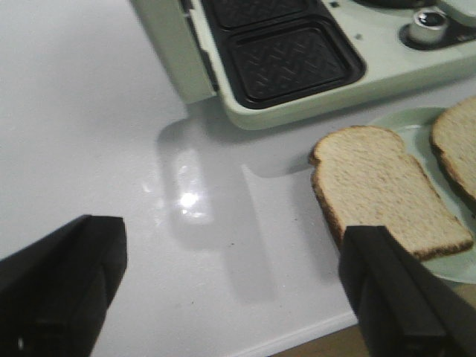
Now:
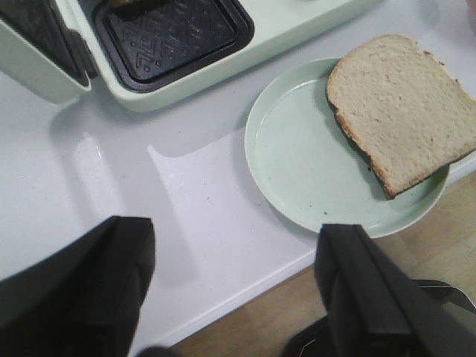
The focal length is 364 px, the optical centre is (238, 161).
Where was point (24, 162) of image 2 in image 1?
[130, 161]
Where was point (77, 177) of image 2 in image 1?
[175, 181]
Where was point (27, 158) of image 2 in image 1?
[134, 158]
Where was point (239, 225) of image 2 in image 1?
[327, 253]
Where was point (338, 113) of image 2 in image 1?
[443, 156]
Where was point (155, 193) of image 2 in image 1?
[244, 206]
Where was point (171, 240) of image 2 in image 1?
[255, 254]
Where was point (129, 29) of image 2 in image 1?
[249, 59]
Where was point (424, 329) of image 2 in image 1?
on the gripper
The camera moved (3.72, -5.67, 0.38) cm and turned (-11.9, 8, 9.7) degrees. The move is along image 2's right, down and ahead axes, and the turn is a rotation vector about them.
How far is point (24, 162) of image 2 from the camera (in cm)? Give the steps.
Match in image 1: (130, 161)
Lens distortion: small
With the camera's turn undone = (130, 161) rotated by (11.9, -8, -9.7) degrees = (65, 107)
Shift in y = 107 - 162 = -55 px
Pixels from centre = 107 - 161 = -54 px
Depth = (focal length × move down - pixels from centre × move ahead) / shift = (364 × (-5.67) - (-54) × 0.38) / (-55) = (-2063.88 - (-20.52)) / (-55) = -2043.36 / (-55) = 37.2 cm
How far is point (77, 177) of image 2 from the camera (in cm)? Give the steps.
Match in image 1: (175, 181)
Lens distortion: small
With the camera's turn undone = (175, 181) rotated by (11.9, -8, -9.7) degrees = (118, 120)
Shift in y = 120 - 177 = -57 px
Pixels from centre = 120 - 161 = -41 px
Depth = (focal length × move down - pixels from centre × move ahead) / shift = (364 × (-5.67) - (-41) × 0.38) / (-57) = (-2063.88 - (-15.58)) / (-57) = -2048.3 / (-57) = 35.9 cm
